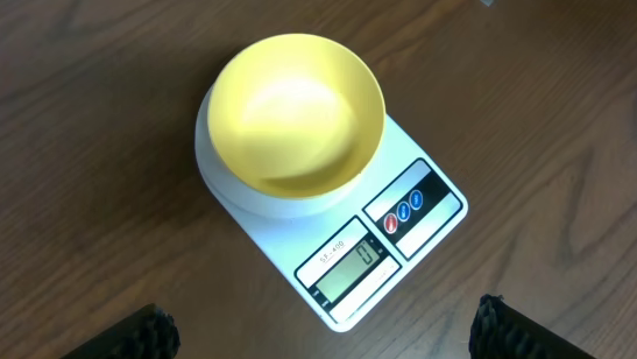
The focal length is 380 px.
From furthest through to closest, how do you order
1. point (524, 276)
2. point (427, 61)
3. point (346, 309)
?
point (427, 61)
point (524, 276)
point (346, 309)

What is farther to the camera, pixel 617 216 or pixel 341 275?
pixel 617 216

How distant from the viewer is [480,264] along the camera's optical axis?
314mm

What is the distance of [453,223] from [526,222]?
0.236 feet

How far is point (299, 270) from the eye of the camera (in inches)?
11.36

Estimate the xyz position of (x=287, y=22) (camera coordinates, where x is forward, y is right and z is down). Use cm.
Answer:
(37.1, -3.0, -15.2)

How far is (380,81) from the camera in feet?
1.169

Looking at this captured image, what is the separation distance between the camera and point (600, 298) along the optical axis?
1.009ft

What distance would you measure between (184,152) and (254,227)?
0.100 metres

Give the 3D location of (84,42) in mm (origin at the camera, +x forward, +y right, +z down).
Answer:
(362, -221, -129)

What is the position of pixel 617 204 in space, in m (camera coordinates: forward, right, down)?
(0.329, 0.267, 0.022)

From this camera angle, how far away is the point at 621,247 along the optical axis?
0.319 metres

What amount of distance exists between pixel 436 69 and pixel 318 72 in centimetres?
13.3

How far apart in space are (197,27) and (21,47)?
164 mm

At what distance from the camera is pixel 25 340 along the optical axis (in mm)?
292

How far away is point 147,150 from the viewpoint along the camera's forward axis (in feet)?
1.099

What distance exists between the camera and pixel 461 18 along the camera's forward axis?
0.377 m

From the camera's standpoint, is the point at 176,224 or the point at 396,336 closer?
the point at 396,336

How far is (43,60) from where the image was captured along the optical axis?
0.356m

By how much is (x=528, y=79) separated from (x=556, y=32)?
0.213 ft

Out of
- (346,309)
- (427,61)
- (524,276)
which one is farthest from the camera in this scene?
(427,61)

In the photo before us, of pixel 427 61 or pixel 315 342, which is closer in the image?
pixel 315 342

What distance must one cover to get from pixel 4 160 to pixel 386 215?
1.088 ft
